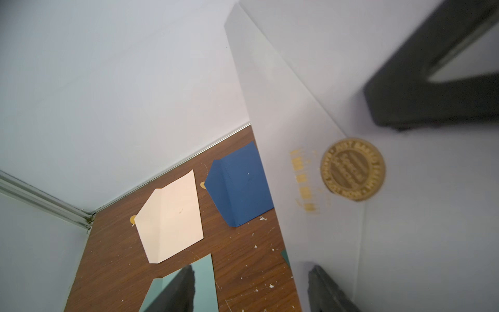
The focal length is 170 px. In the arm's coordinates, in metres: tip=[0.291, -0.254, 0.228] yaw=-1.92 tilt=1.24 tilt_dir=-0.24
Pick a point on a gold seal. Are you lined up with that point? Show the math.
Gold seal: pixel (352, 165)
Going straight down, the gripper lands: below the image
Offset right in the image ~ 0.053 m
Offset up in the image ~ 0.017 m
Image right, in the arm's axes = (cos(yaw), sin(yaw)) = (cos(-1.92), sin(-1.92)) = (-0.342, -0.940)
Image up, in the arm's axes = (-sin(yaw), cos(yaw)) = (0.940, -0.342)
Move = offset right * image right + offset up * image up = 0.053 * (-0.342, -0.940) + 0.017 * (0.940, -0.342) = (-0.002, -0.056) m
Target = tip + move = (0.291, -0.254) + (-0.002, -0.056) = (0.289, -0.310) m
Distance to move = sqrt((-0.002)**2 + (-0.056)**2) = 0.056 m
Lined up (within 0.02 m)? 0.056 >= 0.02, so no
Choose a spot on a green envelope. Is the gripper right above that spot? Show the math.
Green envelope: pixel (205, 295)
Going straight down, the gripper lands: below the image
Offset right in the image ~ -0.148 m
Offset up in the image ~ 0.031 m
Image right, in the arm's axes = (cos(yaw), sin(yaw)) = (cos(-1.92), sin(-1.92)) = (-0.342, -0.940)
Image up, in the arm's axes = (-sin(yaw), cos(yaw)) = (0.940, -0.342)
Move = offset right * image right + offset up * image up = -0.148 * (-0.342, -0.940) + 0.031 * (0.940, -0.342) = (0.080, 0.129) m
Target = tip + move = (0.291, -0.254) + (0.080, 0.129) = (0.371, -0.125) m
Distance to move = sqrt(0.080**2 + 0.129**2) = 0.152 m
Lined up (within 0.02 m)? 0.152 >= 0.02, so no
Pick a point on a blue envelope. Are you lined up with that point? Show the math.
Blue envelope: pixel (236, 185)
Going straight down, the gripper lands: below the image
Offset right in the image ~ -0.099 m
Offset up in the image ~ 0.234 m
Image right, in the arm's axes = (cos(yaw), sin(yaw)) = (cos(-1.92), sin(-1.92)) = (-0.342, -0.940)
Image up, in the arm's axes = (-sin(yaw), cos(yaw)) = (0.940, -0.342)
Move = offset right * image right + offset up * image up = -0.099 * (-0.342, -0.940) + 0.234 * (0.940, -0.342) = (0.254, 0.013) m
Target = tip + move = (0.291, -0.254) + (0.254, 0.013) = (0.545, -0.241) m
Distance to move = sqrt(0.254**2 + 0.013**2) = 0.254 m
Lined up (within 0.02 m)? 0.254 >= 0.02, so no
